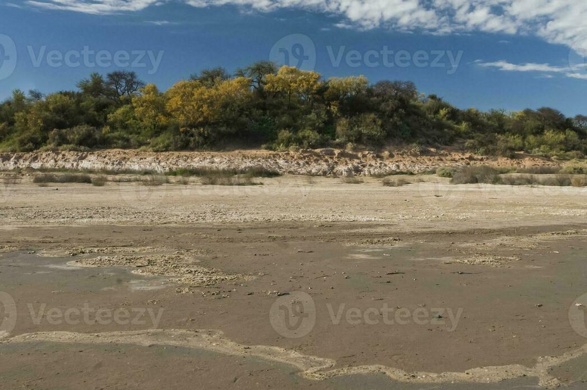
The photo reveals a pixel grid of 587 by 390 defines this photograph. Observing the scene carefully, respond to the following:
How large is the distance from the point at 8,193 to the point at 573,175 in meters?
25.5

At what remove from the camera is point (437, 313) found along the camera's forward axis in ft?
18.1

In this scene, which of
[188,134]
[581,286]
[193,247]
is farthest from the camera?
[188,134]

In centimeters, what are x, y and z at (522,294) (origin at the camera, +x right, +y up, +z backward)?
(268, -116, -617)

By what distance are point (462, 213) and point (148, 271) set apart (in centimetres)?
941

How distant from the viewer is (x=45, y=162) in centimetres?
3545

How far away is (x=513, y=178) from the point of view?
85.6ft

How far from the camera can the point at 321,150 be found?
3451 cm

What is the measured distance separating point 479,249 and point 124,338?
6.26 m

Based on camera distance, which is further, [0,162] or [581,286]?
[0,162]

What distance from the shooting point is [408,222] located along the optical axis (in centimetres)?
1265

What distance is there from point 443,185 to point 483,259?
657 inches

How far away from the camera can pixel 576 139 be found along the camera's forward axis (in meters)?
42.6

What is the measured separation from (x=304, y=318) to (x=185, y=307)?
4.22 ft

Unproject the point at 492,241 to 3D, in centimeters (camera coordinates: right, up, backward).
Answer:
(370, -87, -986)

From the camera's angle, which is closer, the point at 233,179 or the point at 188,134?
the point at 233,179

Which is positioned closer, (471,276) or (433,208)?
(471,276)

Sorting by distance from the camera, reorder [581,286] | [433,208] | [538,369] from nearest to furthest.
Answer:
[538,369] → [581,286] → [433,208]

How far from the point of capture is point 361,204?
1678 centimetres

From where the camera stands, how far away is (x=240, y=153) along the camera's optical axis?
34189 millimetres

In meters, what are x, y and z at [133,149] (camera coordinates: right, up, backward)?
(-10.35, 2.96, -36.28)

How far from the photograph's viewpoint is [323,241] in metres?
9.93

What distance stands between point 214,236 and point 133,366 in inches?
247
